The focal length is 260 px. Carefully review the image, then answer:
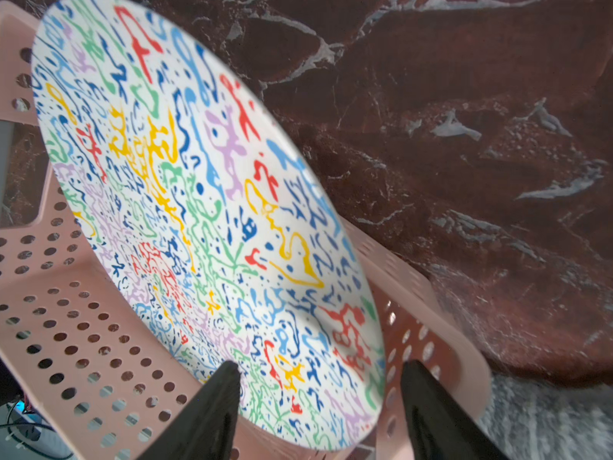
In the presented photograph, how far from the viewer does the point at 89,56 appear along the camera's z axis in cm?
11.7

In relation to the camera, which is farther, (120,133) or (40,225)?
(40,225)

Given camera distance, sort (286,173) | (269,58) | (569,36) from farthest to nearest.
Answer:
(269,58) > (569,36) > (286,173)

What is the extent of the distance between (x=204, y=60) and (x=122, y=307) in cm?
26.4

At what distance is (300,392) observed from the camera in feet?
0.507

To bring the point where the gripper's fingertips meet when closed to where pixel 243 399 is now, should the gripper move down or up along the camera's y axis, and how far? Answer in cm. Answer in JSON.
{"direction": "down", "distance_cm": 7.7}

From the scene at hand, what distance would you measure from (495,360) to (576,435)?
0.135 feet

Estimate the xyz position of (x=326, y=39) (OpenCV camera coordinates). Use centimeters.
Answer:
(1.4, -11.5, 16.5)

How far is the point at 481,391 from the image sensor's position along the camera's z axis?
8.1 cm

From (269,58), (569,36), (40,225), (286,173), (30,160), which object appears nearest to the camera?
(286,173)

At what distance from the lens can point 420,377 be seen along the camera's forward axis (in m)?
0.083

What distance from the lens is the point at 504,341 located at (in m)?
0.149

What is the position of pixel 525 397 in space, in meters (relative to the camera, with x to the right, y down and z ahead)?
(0.119, 0.084, 0.134)

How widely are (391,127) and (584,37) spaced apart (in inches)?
3.81

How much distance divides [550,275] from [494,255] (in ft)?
0.094

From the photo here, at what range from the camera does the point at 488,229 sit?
144 mm

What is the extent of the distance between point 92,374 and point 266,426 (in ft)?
0.469

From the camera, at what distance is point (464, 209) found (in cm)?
14.8

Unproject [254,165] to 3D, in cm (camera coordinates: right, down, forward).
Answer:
(-1.8, -2.1, 9.2)

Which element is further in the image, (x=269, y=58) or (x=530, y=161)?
(x=269, y=58)

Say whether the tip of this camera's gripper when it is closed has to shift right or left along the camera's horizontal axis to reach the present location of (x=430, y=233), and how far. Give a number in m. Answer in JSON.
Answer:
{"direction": "right", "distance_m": 0.072}

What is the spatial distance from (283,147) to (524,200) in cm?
14.2

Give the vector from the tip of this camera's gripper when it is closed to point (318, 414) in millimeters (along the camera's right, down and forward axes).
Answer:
(2, 48, 53)

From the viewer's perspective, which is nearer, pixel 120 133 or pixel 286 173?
pixel 286 173

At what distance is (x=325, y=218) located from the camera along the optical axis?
76 mm

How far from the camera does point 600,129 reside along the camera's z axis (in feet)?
0.395

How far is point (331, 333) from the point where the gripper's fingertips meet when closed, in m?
0.018
